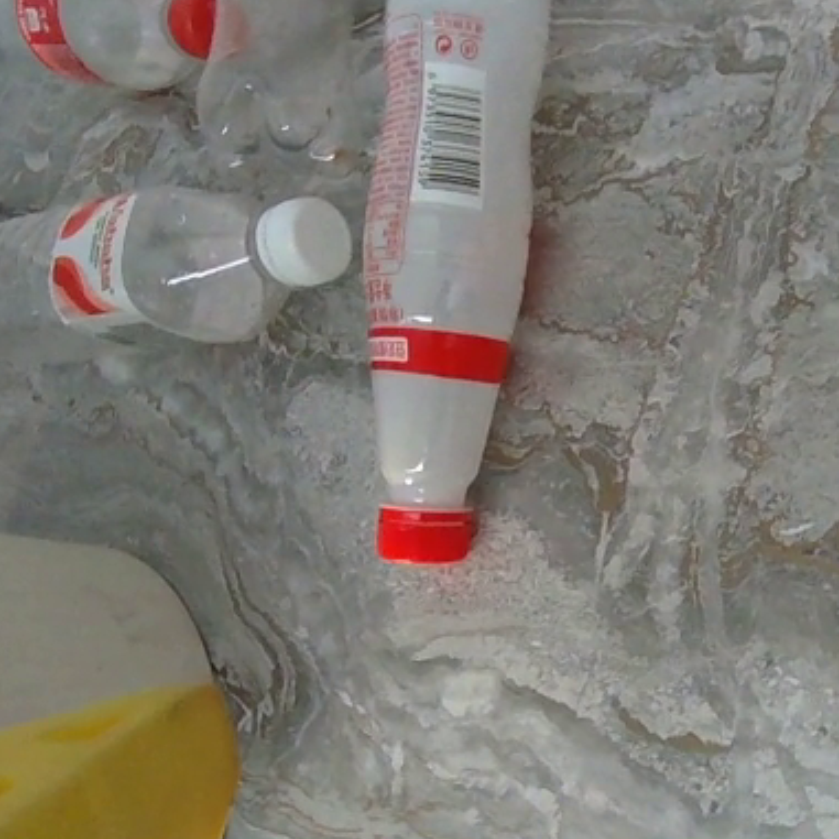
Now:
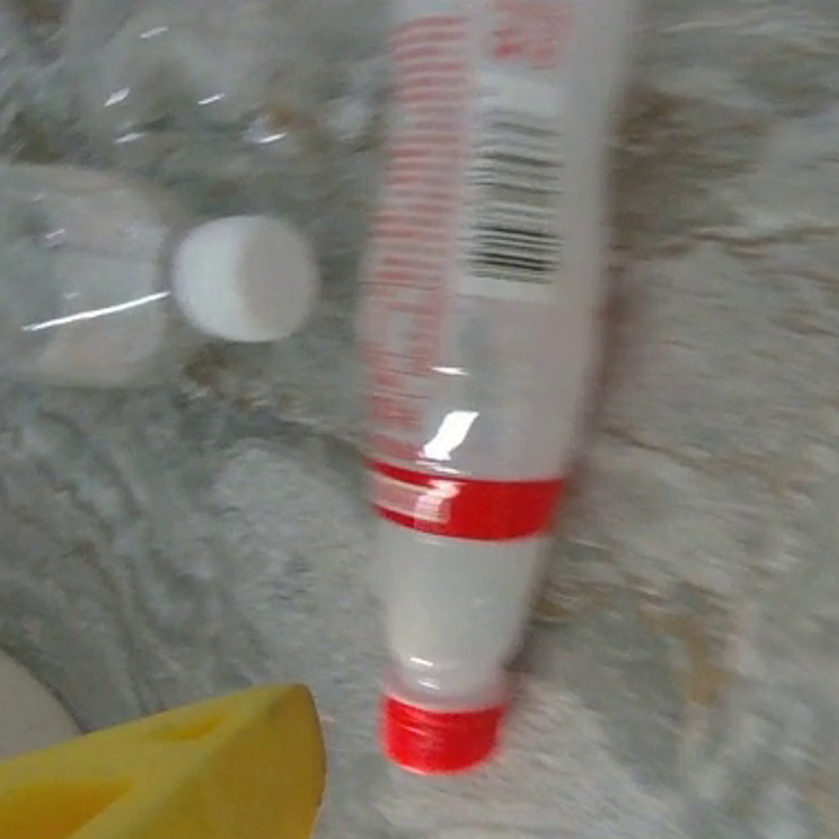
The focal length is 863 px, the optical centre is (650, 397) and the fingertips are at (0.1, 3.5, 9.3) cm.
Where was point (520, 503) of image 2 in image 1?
[469, 351]
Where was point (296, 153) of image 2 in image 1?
[345, 172]
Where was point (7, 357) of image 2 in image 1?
[152, 307]
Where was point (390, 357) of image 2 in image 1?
[375, 251]
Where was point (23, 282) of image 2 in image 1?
[162, 255]
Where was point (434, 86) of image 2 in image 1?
[403, 77]
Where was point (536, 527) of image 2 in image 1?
[484, 374]
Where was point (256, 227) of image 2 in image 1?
[308, 202]
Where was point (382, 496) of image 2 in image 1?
[373, 353]
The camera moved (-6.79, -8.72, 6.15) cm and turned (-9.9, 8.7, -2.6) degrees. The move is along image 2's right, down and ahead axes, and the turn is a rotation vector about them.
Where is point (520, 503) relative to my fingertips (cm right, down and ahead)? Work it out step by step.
In image 1: (469, 351)
Lens distortion: small
Without the rotation = (469, 351) rotated by (9.9, -8.7, 2.6) degrees = (326, 181)
Shift in y = 181 − 503 = -322 px
Pixels from centre = 181 − 397 = -216 px
Depth = (focal length × move down − pixels from centre × move ahead) ÷ shift = (863 × (-8.72) − (-216) × 6.15) ÷ (-322) = (-7525.36 − (-1328.4)) ÷ (-322) = -6196.96 ÷ (-322) = 19.2 cm
Right of the camera = (x − centre x) × depth ÷ focal length = (520 − 650) × 19.2 ÷ 863 = -2.9 cm
Down from the camera = (y − centre y) × depth ÷ focal length = (503 − 397) × 19.2 ÷ 863 = 2.4 cm
From the fingertips = (right, down, depth) − fingertips = (-2.9, 2.4, 19.2) − (0.1, 3.5, 9.3) = (-3.0, -1.1, 9.9) cm
Is that point where the fingertips would close? no
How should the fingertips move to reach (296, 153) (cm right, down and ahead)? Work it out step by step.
In image 1: (345, 172)
Lens distortion: small
Without the rotation = (345, 172) rotated by (9.9, -8.7, 2.6) degrees = (176, -39)
Shift in y = -39 − 153 = -192 px
Pixels from centre = -39 − 397 = -436 px
Depth = (focal length × move down − pixels from centre × move ahead) ÷ shift = (863 × (-8.72) − (-436) × 6.15) ÷ (-192) = (-7525.36 − (-2681.4)) ÷ (-192) = -4843.96 ÷ (-192) = 25.2 cm
Right of the camera = (x − centre x) × depth ÷ focal length = (296 − 650) × 25.2 ÷ 863 = -10.3 cm
Down from the camera = (y − centre y) × depth ÷ focal length = (153 − 397) × 25.2 ÷ 863 = -7.1 cm
From the fingertips = (right, down, depth) − fingertips = (-10.3, -7.1, 25.2) − (0.1, 3.5, 9.3) = (-10.4, -10.6, 15.9) cm
Is that point where the fingertips would close? no
